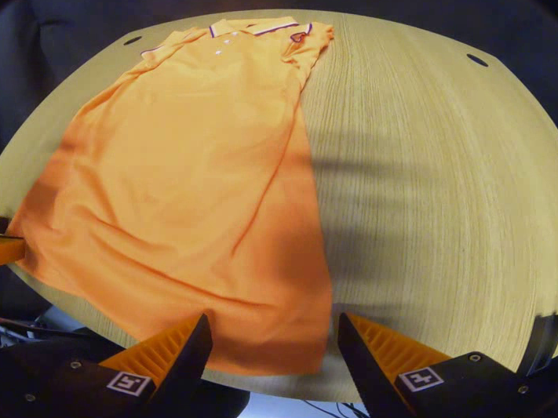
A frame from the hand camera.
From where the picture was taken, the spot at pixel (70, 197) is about 0.181 m away.
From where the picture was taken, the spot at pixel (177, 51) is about 0.312 m away.
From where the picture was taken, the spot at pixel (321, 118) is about 0.223 m away.
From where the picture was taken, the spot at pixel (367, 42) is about 0.311 m away.
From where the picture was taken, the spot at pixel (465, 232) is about 0.161 m away.
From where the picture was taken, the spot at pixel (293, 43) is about 0.254 m away.
